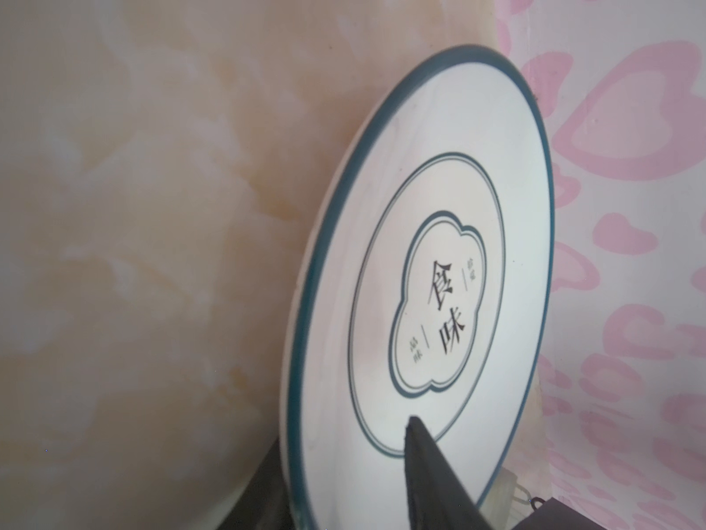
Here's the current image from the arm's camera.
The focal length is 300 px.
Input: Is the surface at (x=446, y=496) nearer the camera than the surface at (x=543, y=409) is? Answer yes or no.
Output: Yes.
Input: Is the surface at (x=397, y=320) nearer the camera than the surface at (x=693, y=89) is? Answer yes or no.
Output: Yes.
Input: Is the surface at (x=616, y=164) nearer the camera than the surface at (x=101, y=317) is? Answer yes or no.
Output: No.
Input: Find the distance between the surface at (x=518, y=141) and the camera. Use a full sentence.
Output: The z-distance from the camera to the surface at (x=518, y=141) is 5.6 inches.
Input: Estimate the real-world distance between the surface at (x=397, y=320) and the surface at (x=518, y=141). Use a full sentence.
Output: As the crow flies, the surface at (x=397, y=320) to the surface at (x=518, y=141) is 4.0 inches.
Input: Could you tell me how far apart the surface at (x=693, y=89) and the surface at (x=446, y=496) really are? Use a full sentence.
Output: Between the surface at (x=693, y=89) and the surface at (x=446, y=496), the distance is 9.0 inches.
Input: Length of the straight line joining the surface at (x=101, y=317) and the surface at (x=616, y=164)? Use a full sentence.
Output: Between the surface at (x=101, y=317) and the surface at (x=616, y=164), the distance is 10.8 inches.
